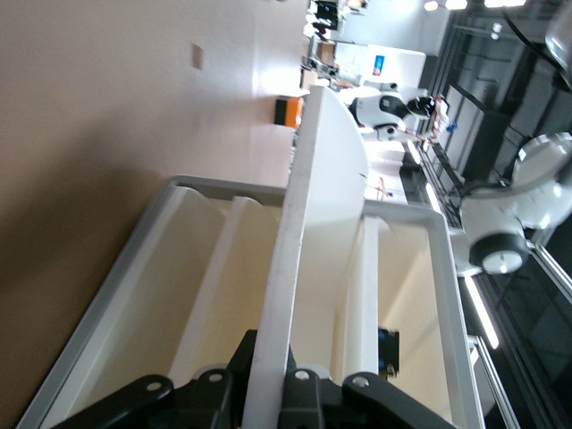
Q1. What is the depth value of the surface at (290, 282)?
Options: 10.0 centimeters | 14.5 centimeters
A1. 14.5 centimeters

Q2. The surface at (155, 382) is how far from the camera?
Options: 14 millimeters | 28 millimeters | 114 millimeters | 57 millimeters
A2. 114 millimeters

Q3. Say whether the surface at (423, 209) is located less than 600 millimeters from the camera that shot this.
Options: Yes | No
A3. Yes

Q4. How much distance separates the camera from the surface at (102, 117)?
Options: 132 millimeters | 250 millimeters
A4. 250 millimeters

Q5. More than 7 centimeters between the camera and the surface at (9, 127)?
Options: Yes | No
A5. Yes

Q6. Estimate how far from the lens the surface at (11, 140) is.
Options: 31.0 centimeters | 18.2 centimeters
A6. 18.2 centimeters

